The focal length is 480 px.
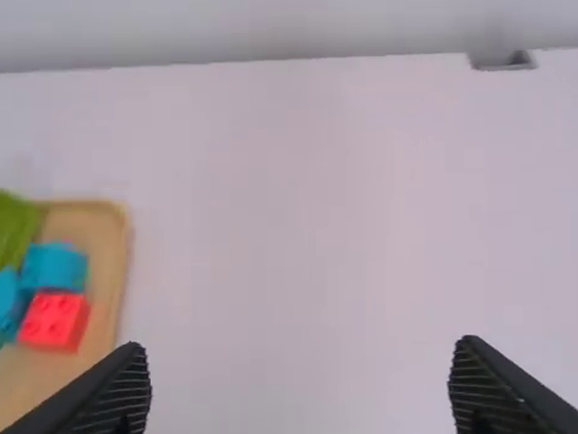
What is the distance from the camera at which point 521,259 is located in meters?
0.35

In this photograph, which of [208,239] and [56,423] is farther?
[208,239]

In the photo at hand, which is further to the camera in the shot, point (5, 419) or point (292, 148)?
point (292, 148)

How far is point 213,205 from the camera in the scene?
37.7 centimetres

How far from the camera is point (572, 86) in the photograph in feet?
1.48

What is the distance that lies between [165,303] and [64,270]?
69mm

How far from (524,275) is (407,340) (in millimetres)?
103

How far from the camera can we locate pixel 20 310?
0.30 meters

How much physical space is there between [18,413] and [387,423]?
0.22 m

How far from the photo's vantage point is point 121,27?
46.3 centimetres

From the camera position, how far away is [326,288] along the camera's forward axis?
1.108 feet

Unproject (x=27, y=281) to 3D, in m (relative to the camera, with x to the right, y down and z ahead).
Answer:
(-0.165, 0.040, 0.306)

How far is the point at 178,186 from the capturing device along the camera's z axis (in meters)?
0.39

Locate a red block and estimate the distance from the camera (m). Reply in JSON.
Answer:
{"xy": [56, 320], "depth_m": 0.300}

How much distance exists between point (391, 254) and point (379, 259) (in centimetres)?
1.0

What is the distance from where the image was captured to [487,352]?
0.08 metres

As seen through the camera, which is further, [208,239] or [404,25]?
[404,25]

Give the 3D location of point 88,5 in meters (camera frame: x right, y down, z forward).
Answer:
(-0.189, -0.200, 0.443)
